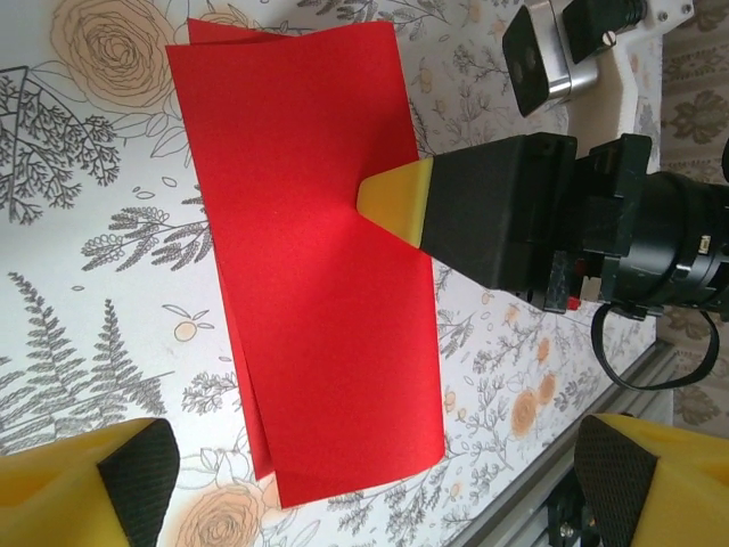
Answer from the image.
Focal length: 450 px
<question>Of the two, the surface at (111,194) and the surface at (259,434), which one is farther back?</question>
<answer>I'd go with the surface at (259,434).</answer>
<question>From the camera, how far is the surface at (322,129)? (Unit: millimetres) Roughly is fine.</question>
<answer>I'd say 191 mm.</answer>
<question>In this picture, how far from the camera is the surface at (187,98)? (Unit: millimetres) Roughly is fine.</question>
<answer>It's roughly 168 mm from the lens.</answer>
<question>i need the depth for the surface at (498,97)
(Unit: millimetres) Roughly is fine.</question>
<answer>It's 306 mm away.</answer>
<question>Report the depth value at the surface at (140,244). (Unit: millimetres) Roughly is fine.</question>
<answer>About 162 mm.</answer>
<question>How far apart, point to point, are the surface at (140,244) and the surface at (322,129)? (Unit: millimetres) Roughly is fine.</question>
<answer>roughly 87 mm</answer>
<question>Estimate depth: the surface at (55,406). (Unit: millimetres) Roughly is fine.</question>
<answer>The camera is 148 mm from the surface at (55,406).</answer>
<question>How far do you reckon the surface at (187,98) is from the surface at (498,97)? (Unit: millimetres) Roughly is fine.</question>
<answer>I get 218 mm.</answer>
